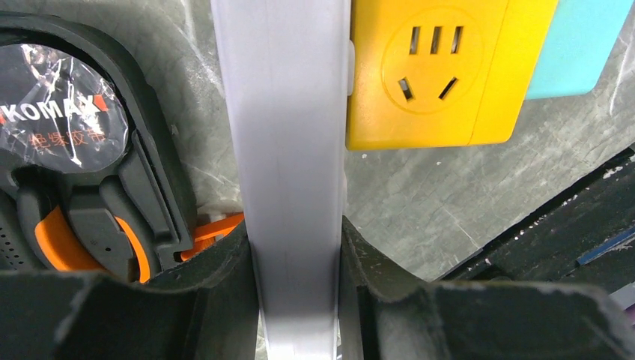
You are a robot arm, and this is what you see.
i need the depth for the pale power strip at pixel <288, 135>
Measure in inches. 3.4in
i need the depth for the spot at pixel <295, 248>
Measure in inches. 4.1in
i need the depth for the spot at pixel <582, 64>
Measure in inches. 4.7in
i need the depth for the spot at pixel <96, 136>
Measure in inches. 5.1in
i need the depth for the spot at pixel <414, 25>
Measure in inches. 3.6in
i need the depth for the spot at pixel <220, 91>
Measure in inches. 6.0in
